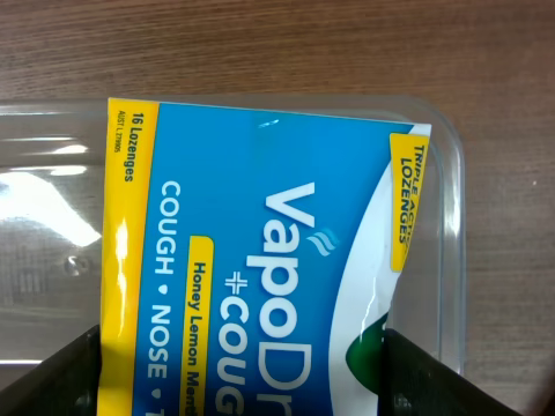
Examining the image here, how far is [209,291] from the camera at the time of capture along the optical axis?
3.17 inches

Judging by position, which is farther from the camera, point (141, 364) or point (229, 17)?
point (229, 17)

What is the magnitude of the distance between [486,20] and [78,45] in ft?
0.735

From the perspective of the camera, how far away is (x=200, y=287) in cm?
8.1

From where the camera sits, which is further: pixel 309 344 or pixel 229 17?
pixel 229 17

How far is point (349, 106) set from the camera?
8.20 inches

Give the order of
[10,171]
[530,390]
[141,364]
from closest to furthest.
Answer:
[141,364] < [10,171] < [530,390]

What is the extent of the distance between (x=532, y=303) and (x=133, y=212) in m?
0.228

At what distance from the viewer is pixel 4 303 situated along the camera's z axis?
201mm

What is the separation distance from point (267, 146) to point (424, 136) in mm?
38

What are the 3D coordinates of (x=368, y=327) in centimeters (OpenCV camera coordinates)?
(2.0, 2.6, 8.4)

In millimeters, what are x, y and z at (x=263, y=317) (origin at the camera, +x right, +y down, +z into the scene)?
(-3, 24, 81)

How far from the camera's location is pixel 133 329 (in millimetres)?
79

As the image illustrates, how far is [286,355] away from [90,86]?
187mm

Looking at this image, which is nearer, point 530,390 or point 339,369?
point 339,369

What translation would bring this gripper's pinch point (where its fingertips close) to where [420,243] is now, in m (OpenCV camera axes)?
(0.086, -0.015, 0.119)

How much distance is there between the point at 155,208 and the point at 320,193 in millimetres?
38

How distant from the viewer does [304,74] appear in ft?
0.675

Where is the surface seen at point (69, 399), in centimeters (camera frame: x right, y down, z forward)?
(-3.9, 3.6, 6.8)

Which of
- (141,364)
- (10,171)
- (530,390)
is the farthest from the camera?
(530,390)

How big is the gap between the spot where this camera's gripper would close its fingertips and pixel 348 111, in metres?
0.150

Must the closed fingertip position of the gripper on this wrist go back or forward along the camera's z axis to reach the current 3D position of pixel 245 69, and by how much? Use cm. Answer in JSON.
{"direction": "forward", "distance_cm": 10.9}

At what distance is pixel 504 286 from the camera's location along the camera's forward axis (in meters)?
0.218

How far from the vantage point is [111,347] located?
79 millimetres

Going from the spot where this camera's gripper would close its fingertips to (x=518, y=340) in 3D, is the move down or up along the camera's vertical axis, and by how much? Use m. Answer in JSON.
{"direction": "down", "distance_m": 0.040}

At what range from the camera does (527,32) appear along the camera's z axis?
8.35 inches
